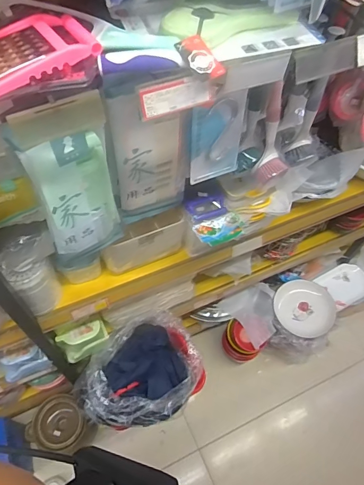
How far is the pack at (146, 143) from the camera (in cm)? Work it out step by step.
Opposite edges: (139, 76), (162, 211)
True size: about 24.6 cm
Apparent size = sqrt((162 - 139)^2 + (211 - 76)^2) = 137 px
Focal length: about 370 px
Depth = focal length * true size / apparent size = 370 * 24.6 / 137 = 66.4 cm
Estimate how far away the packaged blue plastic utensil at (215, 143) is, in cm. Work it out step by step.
Opposite edges: (247, 89), (191, 184)
True size: about 19.4 cm
Apparent size = sqrt((247 - 191)^2 + (184 - 89)^2) = 110 px
Depth = focal length * true size / apparent size = 370 * 19.4 / 110 = 65.3 cm
